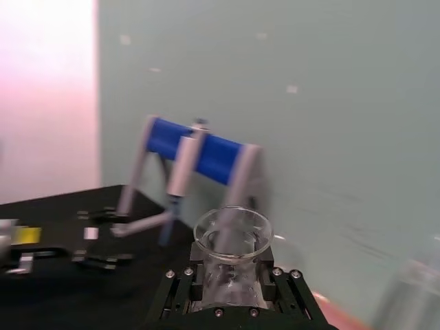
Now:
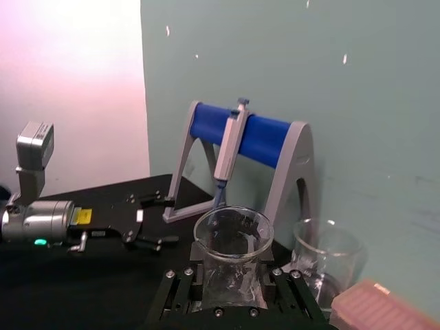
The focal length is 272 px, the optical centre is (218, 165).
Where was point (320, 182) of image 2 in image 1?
[270, 199]
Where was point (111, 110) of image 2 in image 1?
[59, 116]
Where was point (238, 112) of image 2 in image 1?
[197, 131]
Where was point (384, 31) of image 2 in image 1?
[326, 70]
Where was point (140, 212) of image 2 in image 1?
[90, 229]
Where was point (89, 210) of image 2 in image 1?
[38, 229]
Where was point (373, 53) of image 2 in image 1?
[318, 88]
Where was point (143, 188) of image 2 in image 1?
[92, 201]
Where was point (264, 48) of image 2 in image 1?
[222, 71]
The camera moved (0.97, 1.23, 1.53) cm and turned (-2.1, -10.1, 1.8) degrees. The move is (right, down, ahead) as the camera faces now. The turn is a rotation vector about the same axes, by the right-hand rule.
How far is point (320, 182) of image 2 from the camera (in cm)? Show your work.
Same point in image 1: (270, 199)
Lens distortion: small
Without the rotation = (270, 199) rotated by (2.1, 10.1, -1.8) degrees = (323, 188)
Shift in y = 188 - 182 = 6 px, too small to triangulate
Depth ~ 46.3 cm
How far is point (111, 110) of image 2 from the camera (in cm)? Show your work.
Same point in image 1: (59, 116)
Lens distortion: small
Without the rotation = (59, 116) rotated by (2.1, 10.1, -1.8) degrees = (116, 114)
Shift in x = 116 - 111 = 5 px, too small to triangulate
Depth ~ 103.4 cm
